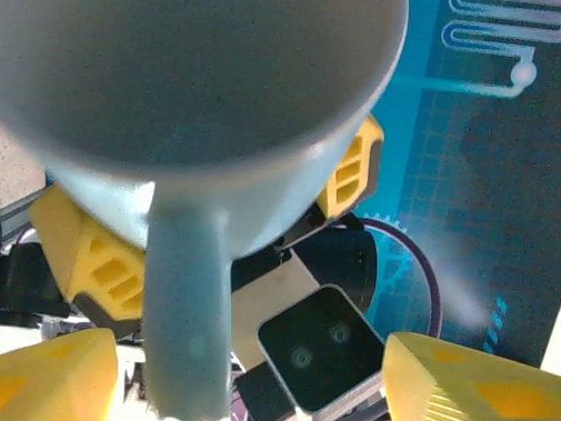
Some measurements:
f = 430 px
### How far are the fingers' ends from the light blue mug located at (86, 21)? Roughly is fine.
The fingertips are 9 centimeters from the light blue mug located at (86, 21).

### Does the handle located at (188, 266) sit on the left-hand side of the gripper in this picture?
yes

